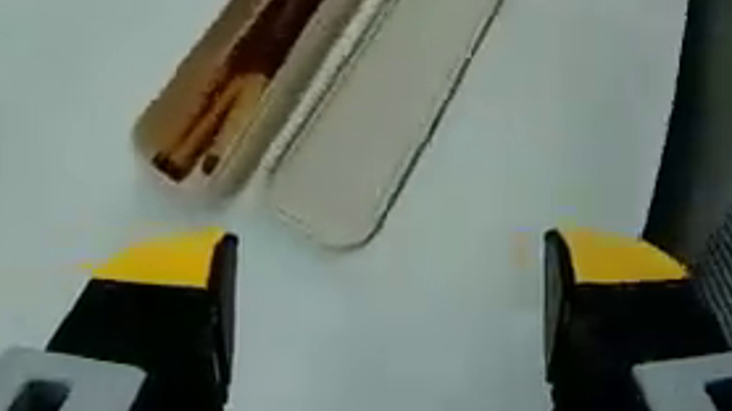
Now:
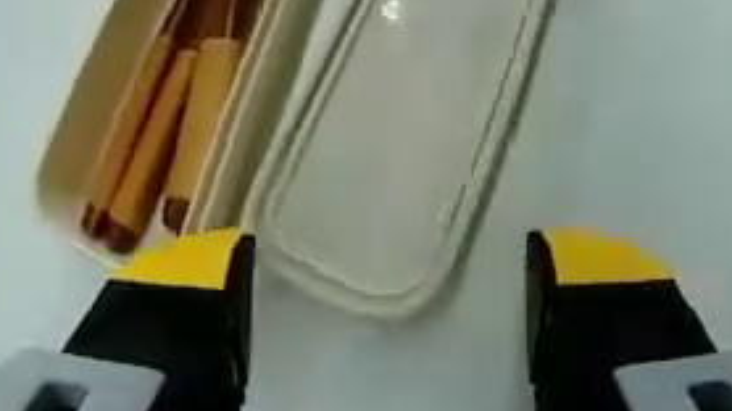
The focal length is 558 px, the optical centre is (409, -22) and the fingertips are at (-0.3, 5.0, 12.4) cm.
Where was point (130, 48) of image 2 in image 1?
[202, 69]
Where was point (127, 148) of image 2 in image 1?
[189, 125]
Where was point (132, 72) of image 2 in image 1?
[200, 83]
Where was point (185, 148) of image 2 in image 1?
[224, 132]
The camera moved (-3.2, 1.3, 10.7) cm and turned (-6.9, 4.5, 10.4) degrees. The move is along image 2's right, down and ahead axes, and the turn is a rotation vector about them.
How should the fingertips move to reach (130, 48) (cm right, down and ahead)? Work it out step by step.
Match in image 1: (202, 69)
Lens distortion: too large to triangulate
Depth by eye ≈ 15.1 cm
Right of the camera ≈ -8.3 cm
Down from the camera ≈ 2.1 cm
Offset = (right, down, depth) − fingertips = (-8.3, 2.1, 15.1) − (-0.3, 5.0, 12.4) = (-8.0, -2.9, 2.7) cm
Is that point where the fingertips would close? no
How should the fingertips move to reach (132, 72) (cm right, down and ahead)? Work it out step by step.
Match in image 1: (200, 83)
Lens distortion: too large to triangulate
Depth by eye ≈ 15.1 cm
Right of the camera ≈ -8.3 cm
Down from the camera ≈ 2.8 cm
Offset = (right, down, depth) − fingertips = (-8.3, 2.8, 15.1) − (-0.3, 5.0, 12.4) = (-8.0, -2.2, 2.7) cm
Is that point where the fingertips would close? no
